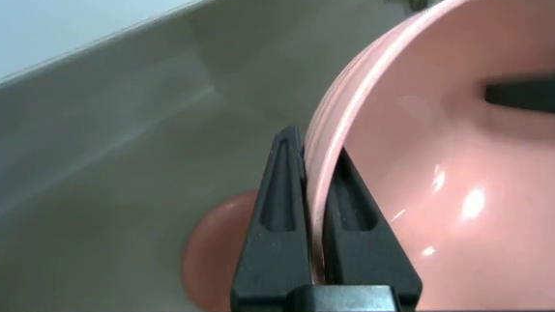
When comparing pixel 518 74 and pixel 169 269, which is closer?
pixel 518 74

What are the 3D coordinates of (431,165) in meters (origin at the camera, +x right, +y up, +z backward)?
(0.095, -0.006, -0.192)

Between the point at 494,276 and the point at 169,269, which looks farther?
the point at 169,269

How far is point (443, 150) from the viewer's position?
0.190 metres

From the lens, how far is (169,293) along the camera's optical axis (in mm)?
356

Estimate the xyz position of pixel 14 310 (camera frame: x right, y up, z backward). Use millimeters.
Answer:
(-312, -183, -376)

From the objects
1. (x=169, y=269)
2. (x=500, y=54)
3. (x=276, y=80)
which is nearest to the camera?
(x=500, y=54)

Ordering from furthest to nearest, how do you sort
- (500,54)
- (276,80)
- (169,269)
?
(276,80) > (169,269) > (500,54)

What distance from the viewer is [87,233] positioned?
0.457 meters

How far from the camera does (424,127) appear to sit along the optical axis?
0.596 ft

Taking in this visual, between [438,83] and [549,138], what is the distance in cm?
7.3

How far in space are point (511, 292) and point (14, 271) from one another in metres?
0.548

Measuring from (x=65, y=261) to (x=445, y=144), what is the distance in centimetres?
47.6

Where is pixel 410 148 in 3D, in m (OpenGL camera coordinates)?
(0.078, 0.004, -0.183)

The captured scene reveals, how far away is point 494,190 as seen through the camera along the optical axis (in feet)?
0.613

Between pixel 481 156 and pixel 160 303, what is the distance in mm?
341

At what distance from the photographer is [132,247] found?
0.422m

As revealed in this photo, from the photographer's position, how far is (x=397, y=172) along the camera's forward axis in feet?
0.604

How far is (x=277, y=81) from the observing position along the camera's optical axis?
0.505 meters

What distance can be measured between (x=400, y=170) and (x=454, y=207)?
45 millimetres

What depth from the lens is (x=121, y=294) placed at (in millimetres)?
367

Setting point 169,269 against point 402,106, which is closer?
point 402,106

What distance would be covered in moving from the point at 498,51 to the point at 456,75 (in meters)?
0.021
